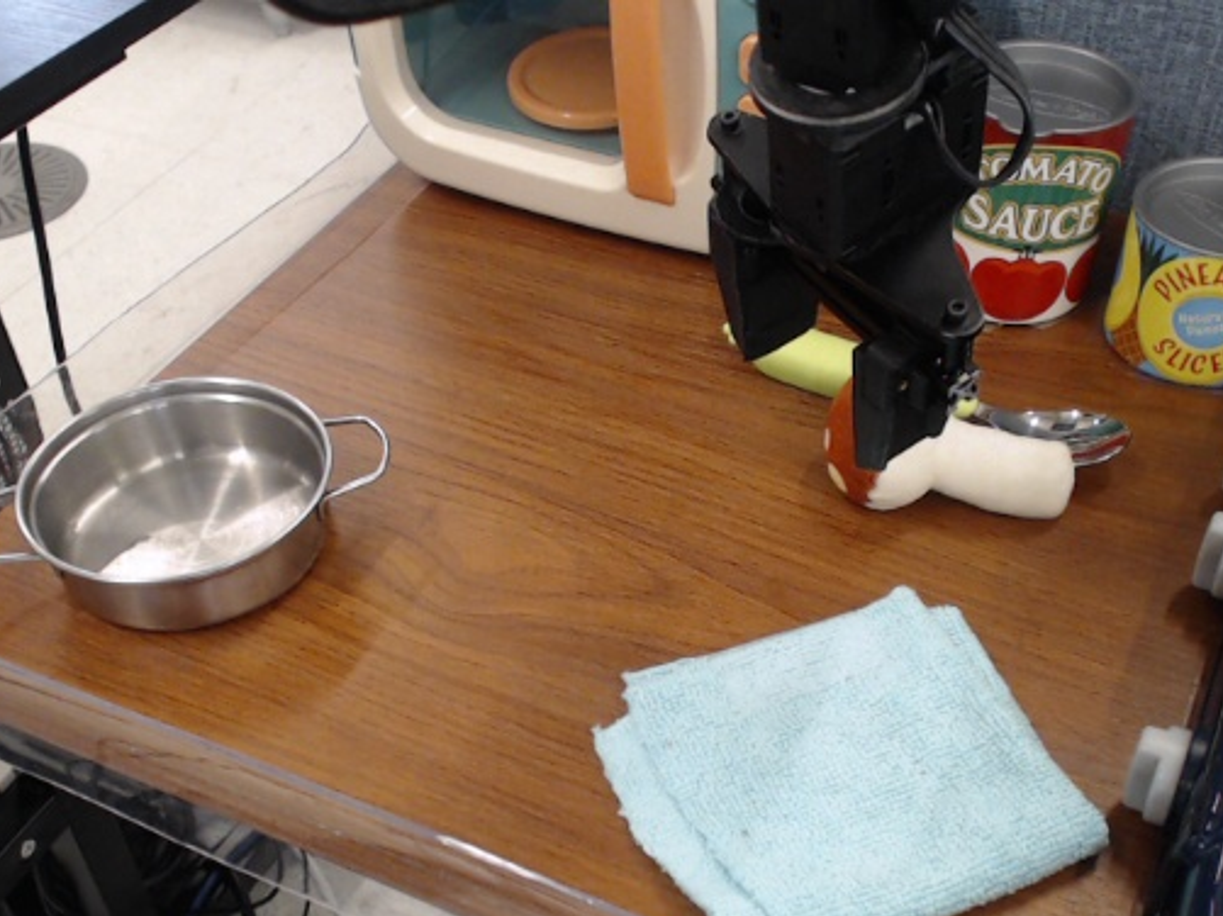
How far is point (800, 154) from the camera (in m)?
0.345
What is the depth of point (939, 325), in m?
0.343
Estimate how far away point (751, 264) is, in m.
0.405
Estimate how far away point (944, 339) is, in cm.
34.4
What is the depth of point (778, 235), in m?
0.392
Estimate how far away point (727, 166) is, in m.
0.401
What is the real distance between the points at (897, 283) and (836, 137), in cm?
4.0
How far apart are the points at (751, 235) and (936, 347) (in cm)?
6.8
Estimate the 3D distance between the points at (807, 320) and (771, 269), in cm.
2.6
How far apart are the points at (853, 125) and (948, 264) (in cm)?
4.7
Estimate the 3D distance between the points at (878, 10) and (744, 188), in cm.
9.1
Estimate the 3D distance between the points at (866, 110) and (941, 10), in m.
0.025
